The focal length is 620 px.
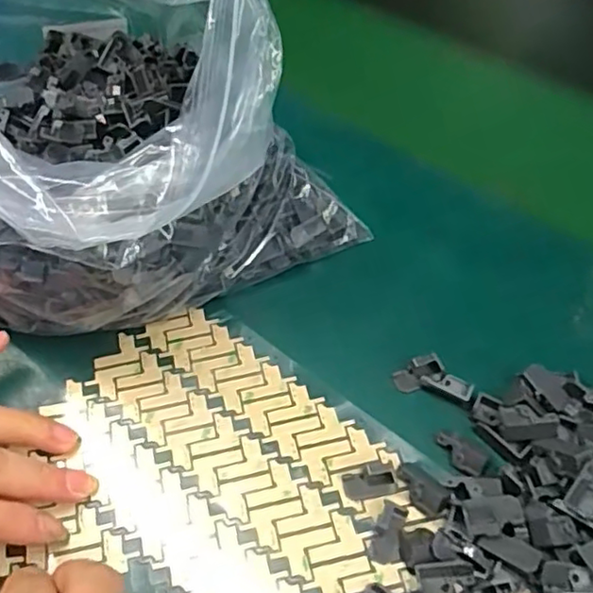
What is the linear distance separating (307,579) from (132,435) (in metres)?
0.097

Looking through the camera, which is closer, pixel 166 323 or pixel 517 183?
pixel 166 323

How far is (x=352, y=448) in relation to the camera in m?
0.279

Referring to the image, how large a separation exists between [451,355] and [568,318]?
0.063 metres

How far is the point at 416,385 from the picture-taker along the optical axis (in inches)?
11.56

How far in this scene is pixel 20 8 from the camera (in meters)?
0.310

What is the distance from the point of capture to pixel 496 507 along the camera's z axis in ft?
0.828

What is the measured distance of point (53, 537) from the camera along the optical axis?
0.251m

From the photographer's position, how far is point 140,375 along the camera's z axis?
0.980 ft

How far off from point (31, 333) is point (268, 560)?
15.4 cm

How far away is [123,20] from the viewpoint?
358 mm

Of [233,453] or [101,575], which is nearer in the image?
[101,575]

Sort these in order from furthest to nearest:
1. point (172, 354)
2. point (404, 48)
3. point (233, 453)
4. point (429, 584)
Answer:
point (404, 48)
point (172, 354)
point (233, 453)
point (429, 584)

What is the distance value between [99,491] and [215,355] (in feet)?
0.265

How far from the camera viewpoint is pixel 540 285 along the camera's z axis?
1.078ft

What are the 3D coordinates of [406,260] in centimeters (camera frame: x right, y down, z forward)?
(5.8, -2.0, 33.7)

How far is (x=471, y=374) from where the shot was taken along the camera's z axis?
30.0 centimetres

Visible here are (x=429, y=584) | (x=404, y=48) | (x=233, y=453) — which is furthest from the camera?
(x=404, y=48)

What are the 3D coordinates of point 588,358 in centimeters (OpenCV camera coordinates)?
(13.6, 2.8, 30.6)

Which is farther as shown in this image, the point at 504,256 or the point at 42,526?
the point at 504,256

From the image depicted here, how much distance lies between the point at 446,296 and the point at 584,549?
12.9cm

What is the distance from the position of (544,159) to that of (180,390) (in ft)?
0.823

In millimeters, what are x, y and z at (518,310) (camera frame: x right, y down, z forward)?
(110, 6, 321)
